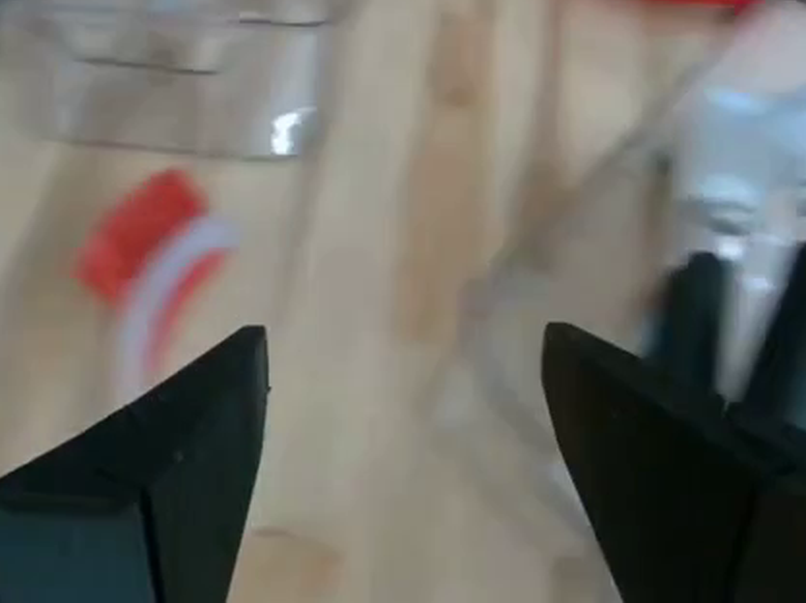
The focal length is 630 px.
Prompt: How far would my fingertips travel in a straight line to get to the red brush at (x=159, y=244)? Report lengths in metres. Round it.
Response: 0.19

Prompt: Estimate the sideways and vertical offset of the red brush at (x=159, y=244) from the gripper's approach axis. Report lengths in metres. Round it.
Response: 0.10 left, 0.04 down

